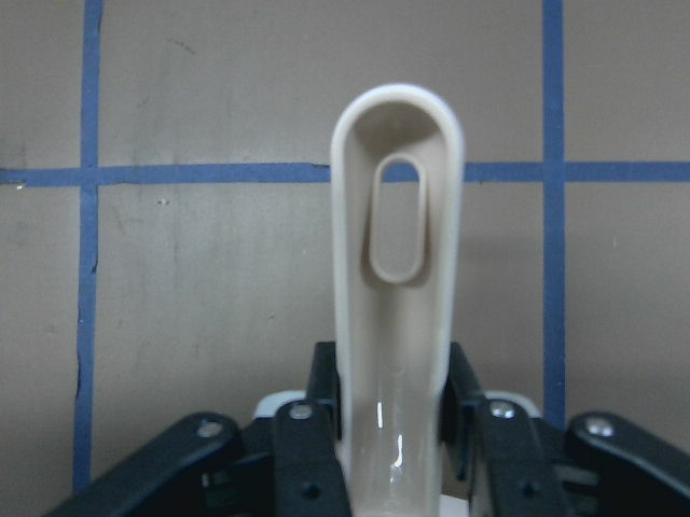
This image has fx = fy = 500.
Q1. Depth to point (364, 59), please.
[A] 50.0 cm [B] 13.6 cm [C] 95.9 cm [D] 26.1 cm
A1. [D] 26.1 cm

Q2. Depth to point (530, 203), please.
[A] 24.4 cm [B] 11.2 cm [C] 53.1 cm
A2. [A] 24.4 cm

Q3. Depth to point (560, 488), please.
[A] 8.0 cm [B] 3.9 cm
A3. [A] 8.0 cm

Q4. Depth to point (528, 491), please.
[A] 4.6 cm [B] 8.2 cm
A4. [B] 8.2 cm

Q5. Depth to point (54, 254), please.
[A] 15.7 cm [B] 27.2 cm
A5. [B] 27.2 cm

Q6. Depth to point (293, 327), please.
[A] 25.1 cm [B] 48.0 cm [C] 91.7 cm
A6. [A] 25.1 cm

